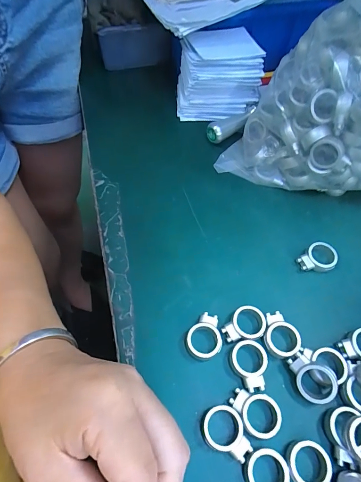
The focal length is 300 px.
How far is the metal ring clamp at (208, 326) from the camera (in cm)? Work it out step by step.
Opposite edges: (205, 312), (205, 360)
Physical span ≈ 3.6 cm
Span in the image = 360 - 312 = 48 px
Depth = focal length × physical span / span in the image = 300 × 3.6 / 48 = 22.5 cm
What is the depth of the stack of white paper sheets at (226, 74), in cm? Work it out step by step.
Opposite edges: (221, 29), (221, 119)
Physical span ≈ 10.1 cm
Span in the image = 119 - 29 = 90 px
Depth = focal length × physical span / span in the image = 300 × 10.1 / 90 = 33.7 cm
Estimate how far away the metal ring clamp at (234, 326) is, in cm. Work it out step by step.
Opposite edges: (221, 328), (266, 328)
Physical span ≈ 3.4 cm
Span in the image = 266 - 221 = 45 px
Depth = focal length × physical span / span in the image = 300 × 3.4 / 45 = 22.7 cm
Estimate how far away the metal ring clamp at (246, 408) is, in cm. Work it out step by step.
Opposite edges: (232, 406), (279, 406)
Physical span ≈ 3.1 cm
Span in the image = 279 - 232 = 47 px
Depth = focal length × physical span / span in the image = 300 × 3.1 / 47 = 19.8 cm
